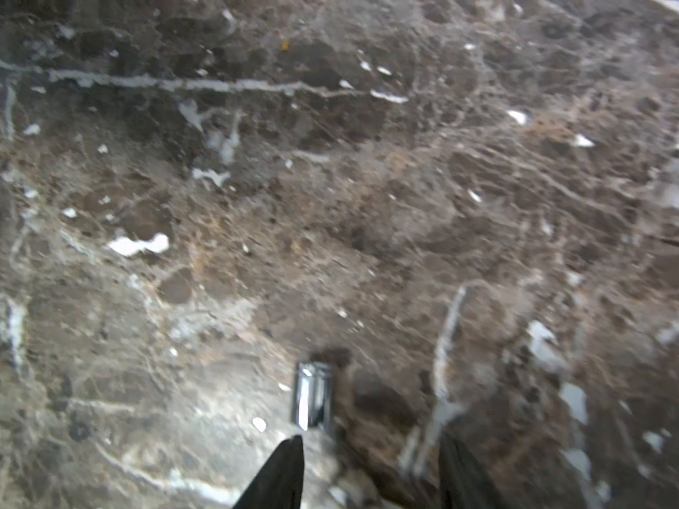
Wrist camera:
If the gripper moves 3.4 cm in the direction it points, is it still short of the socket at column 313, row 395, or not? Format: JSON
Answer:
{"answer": false}
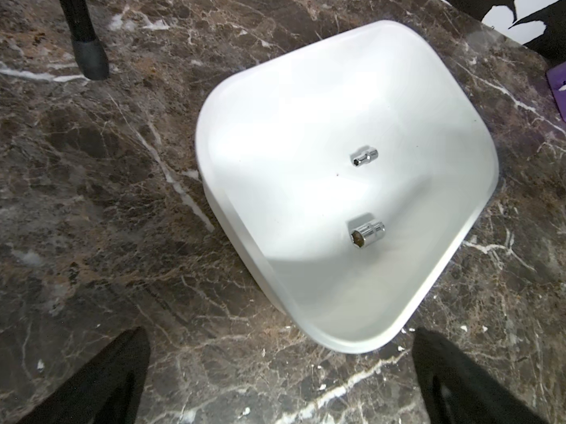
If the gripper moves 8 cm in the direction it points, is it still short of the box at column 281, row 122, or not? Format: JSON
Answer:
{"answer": true}
